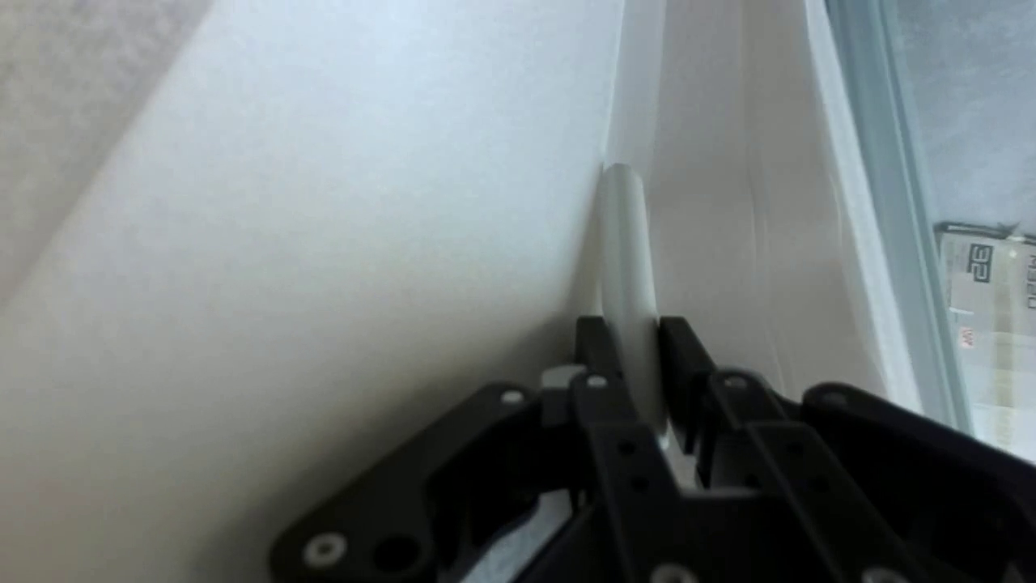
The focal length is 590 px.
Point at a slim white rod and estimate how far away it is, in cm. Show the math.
Position in the image: (622, 234)
Opposite edges: (601, 304), (656, 298)
Span in pixels = √((656 − 601)² + (304 − 298)²) = 55 px
Real span ≈ 1.5 cm
Depth = focal length × real span / span in pixels = 590 × 1.5 / 55 = 16.1 cm
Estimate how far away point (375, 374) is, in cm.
12.2
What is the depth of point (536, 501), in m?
0.125
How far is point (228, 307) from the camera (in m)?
0.105
